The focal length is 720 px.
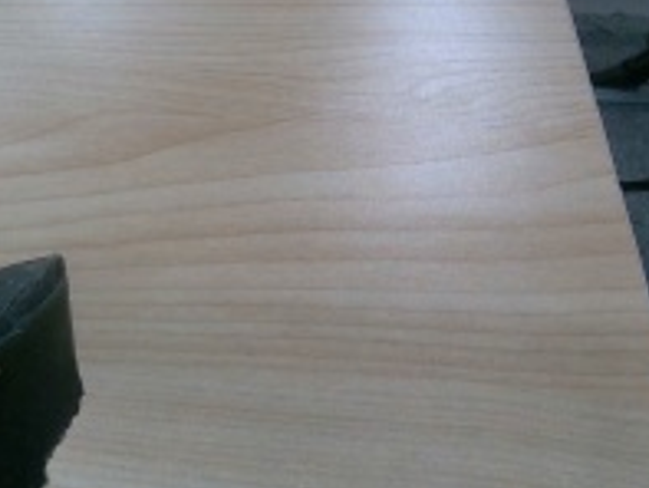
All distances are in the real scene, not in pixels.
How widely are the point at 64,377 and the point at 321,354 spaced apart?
2.55 inches

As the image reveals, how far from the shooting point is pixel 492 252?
166mm

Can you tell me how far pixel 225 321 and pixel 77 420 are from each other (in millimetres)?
35

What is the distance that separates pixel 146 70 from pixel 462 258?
4.71 inches

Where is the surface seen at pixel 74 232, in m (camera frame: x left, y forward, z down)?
(0.060, 0.172, -0.003)

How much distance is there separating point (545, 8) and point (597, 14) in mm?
1531

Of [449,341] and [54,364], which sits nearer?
[54,364]

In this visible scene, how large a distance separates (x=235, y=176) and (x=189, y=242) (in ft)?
0.085

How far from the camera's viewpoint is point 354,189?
0.181 m

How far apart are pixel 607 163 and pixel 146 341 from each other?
124 mm

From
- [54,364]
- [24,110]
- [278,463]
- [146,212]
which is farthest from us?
[24,110]

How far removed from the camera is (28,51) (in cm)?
23.3

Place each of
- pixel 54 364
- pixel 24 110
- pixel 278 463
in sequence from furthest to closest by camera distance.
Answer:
pixel 24 110
pixel 278 463
pixel 54 364

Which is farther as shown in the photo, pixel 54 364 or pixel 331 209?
pixel 331 209

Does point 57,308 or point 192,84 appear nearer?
point 57,308

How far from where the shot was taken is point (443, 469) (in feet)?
0.420

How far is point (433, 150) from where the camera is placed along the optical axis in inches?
7.57

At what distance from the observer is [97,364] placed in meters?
0.145

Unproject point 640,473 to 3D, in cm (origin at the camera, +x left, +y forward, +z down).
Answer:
(-5.6, 12.7, 4.1)

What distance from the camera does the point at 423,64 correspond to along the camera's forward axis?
222mm

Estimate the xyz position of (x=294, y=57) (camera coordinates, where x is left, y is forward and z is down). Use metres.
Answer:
(0.009, 0.227, -0.059)

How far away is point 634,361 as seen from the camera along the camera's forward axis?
5.65 inches

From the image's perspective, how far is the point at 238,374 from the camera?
0.143 meters
